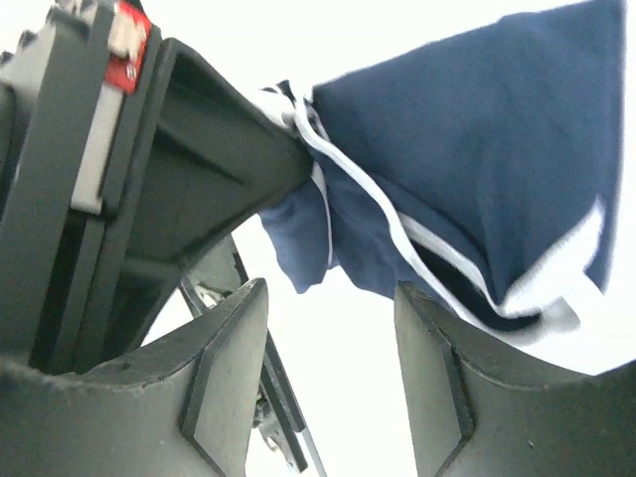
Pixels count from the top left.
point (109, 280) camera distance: 10.6 cm
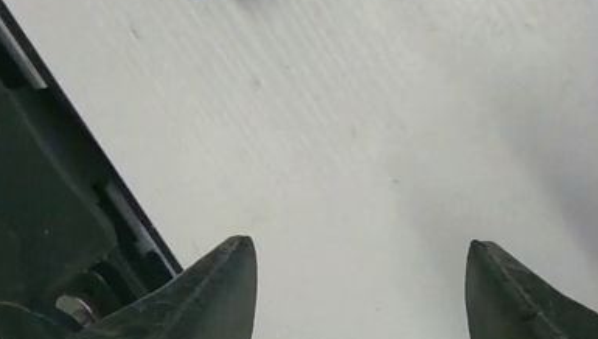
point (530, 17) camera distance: 19.2 cm
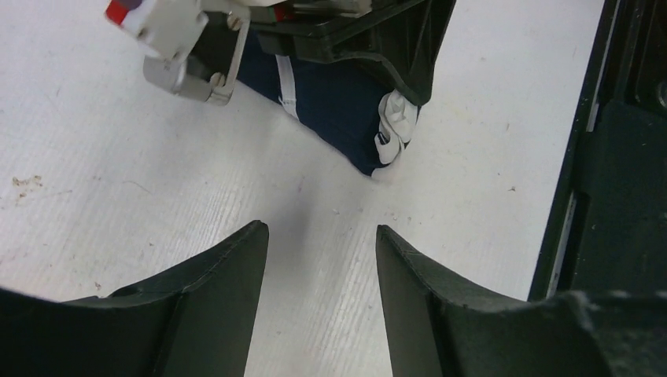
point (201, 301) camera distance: 7.8 cm
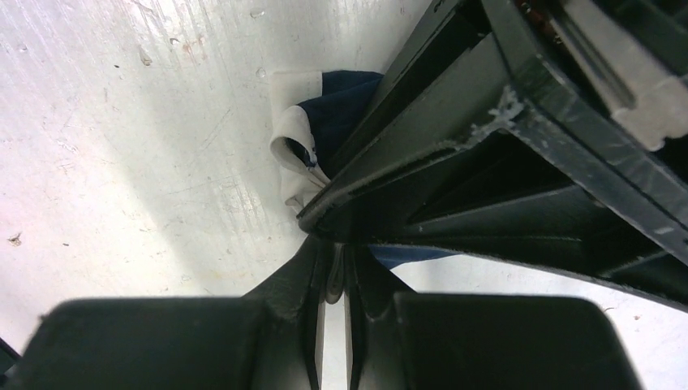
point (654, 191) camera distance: 6.0 cm
